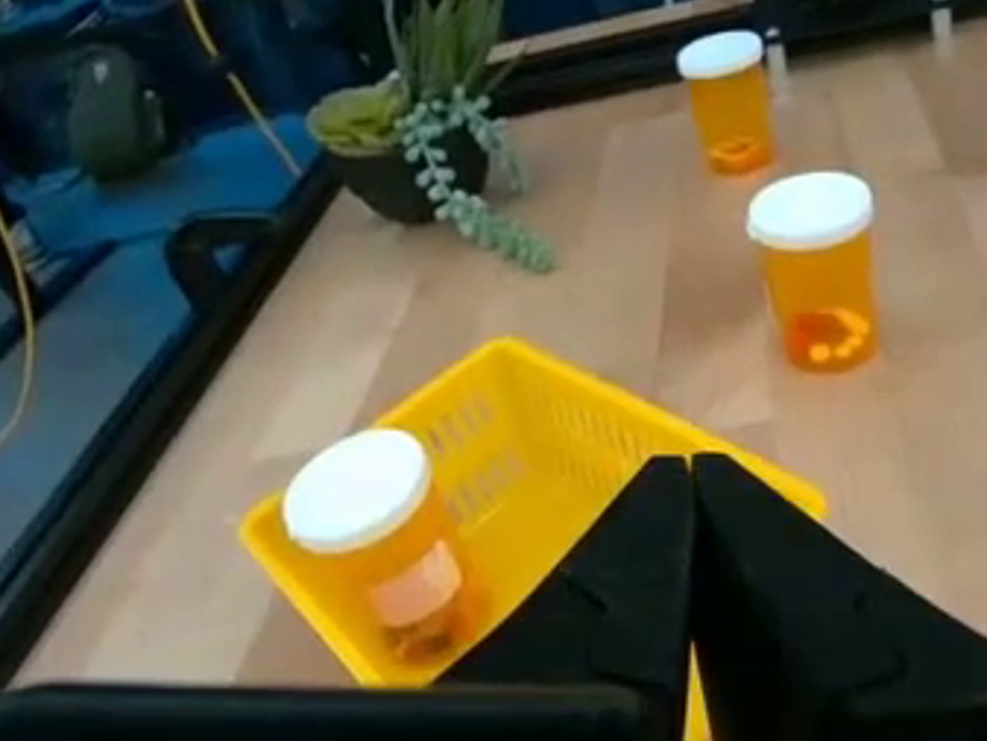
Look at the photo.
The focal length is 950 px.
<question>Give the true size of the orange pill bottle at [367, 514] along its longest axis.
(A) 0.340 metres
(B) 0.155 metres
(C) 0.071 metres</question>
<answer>(C) 0.071 metres</answer>
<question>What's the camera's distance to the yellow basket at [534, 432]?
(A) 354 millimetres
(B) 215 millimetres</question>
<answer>(A) 354 millimetres</answer>
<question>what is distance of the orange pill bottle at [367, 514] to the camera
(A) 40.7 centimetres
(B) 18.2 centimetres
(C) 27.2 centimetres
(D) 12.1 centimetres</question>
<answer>(C) 27.2 centimetres</answer>
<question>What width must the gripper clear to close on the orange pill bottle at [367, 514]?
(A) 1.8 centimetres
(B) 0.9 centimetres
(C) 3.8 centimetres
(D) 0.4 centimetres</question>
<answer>(C) 3.8 centimetres</answer>
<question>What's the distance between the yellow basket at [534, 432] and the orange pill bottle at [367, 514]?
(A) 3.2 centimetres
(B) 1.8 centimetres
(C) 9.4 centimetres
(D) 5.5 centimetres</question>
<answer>(C) 9.4 centimetres</answer>
